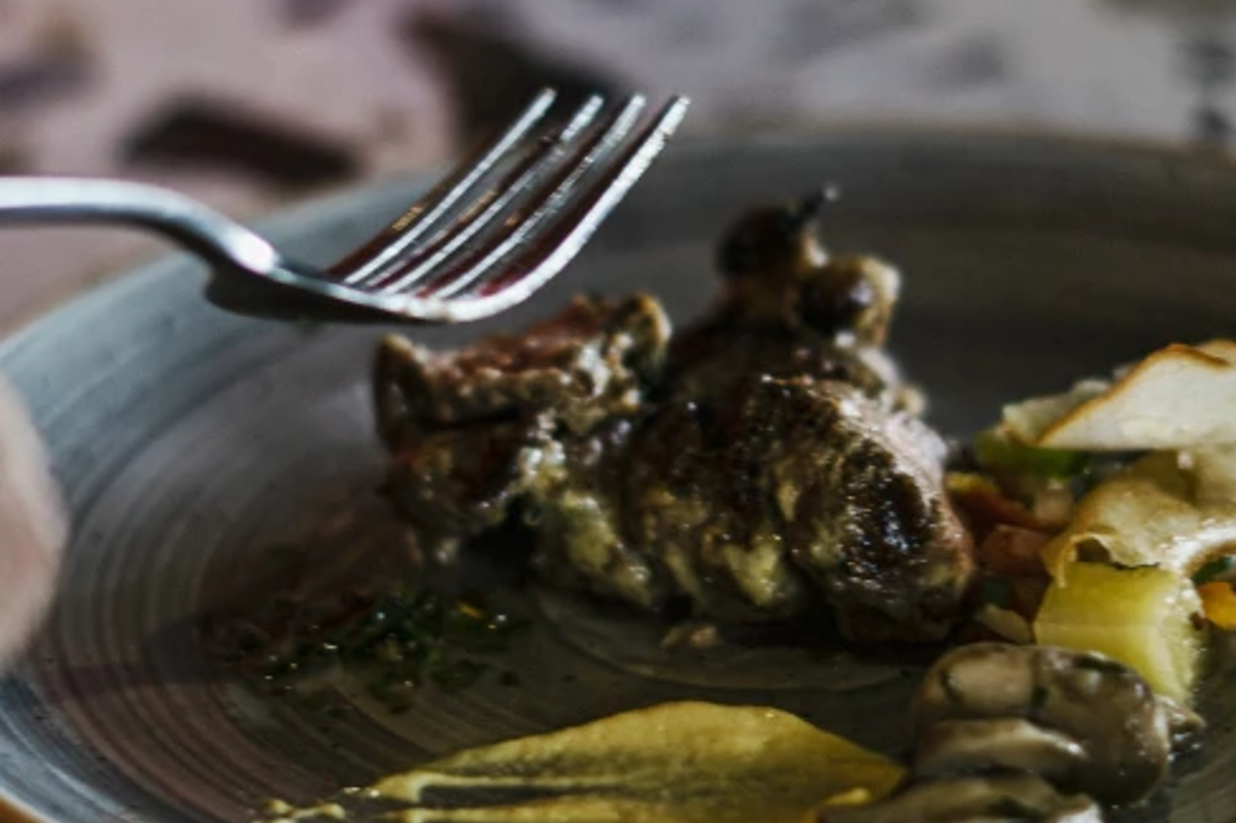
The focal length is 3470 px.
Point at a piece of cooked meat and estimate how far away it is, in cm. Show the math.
Pixel: (700, 444)
Opposite edges: (381, 408), (943, 474)
Size in the image = √((943 - 381)² + (474 - 408)²) = 566 px
Physical size ≈ 8.7 cm
Distance = focal length × physical size / size in the image = 3470 × 8.7 / 566 = 53.3 cm
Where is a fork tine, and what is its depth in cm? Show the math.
Pixel: (517, 203)
Opposite edges: (391, 292), (644, 105)
Size in the image = √((644 - 391)² + (292 - 105)²) = 315 px
Physical size ≈ 4.8 cm
Distance = focal length × physical size / size in the image = 3470 × 4.8 / 315 = 52.9 cm
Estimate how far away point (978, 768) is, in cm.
45.4
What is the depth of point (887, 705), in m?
0.49
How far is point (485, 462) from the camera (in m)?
0.53
